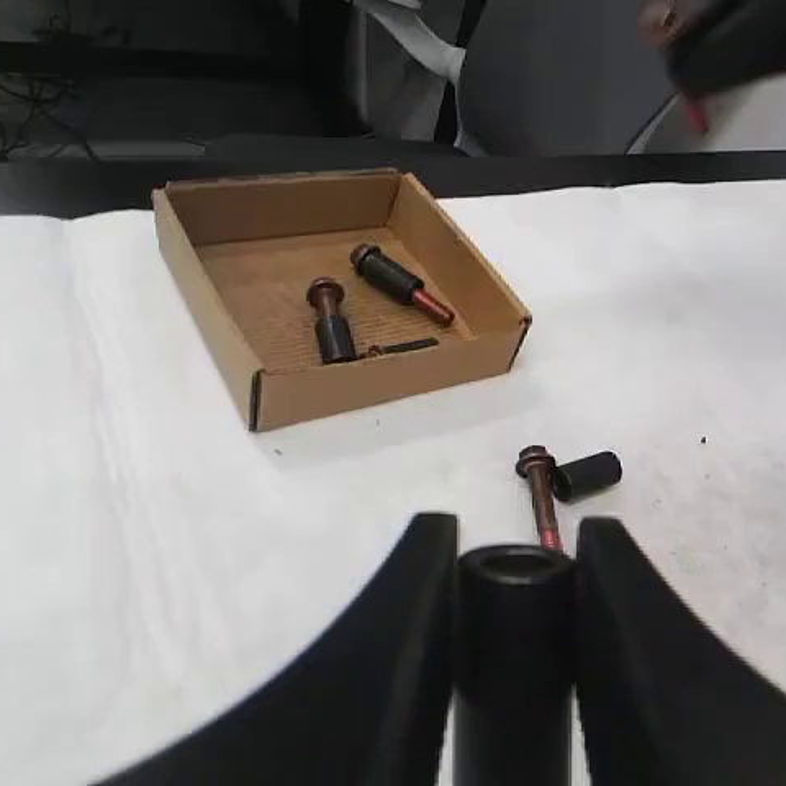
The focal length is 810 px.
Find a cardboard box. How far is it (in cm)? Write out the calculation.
Position in the image: (246, 244)
Endpoints: (193, 313), (471, 246)
Size in the image = √((471 - 193)² + (313 - 246)²) = 286 px
Actual size ≈ 15.7 cm
Depth = focal length · actual size / size in the image = 810 · 15.7 / 286 = 44.5 cm
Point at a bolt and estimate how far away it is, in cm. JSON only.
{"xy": [536, 465], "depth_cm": 39.3}
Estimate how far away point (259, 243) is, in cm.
48.6
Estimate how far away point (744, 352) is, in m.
0.53
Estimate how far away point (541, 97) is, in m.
1.11
